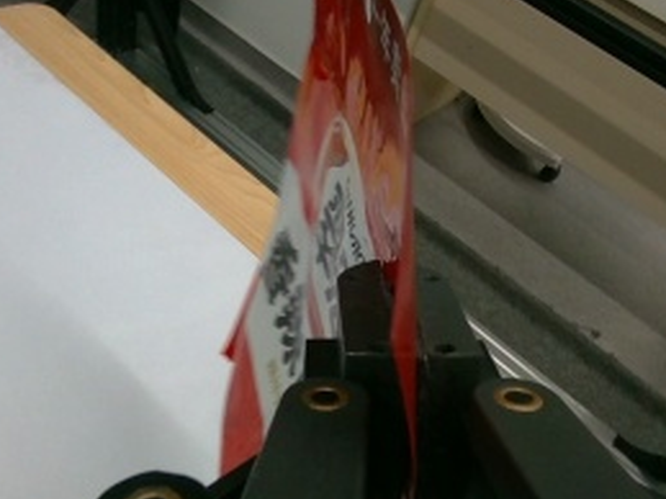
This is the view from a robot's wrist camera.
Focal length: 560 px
How far is the spot at pixel (x=536, y=243) from me, looking through this camera? Round it. Tell me briefly.
About 5 ft.
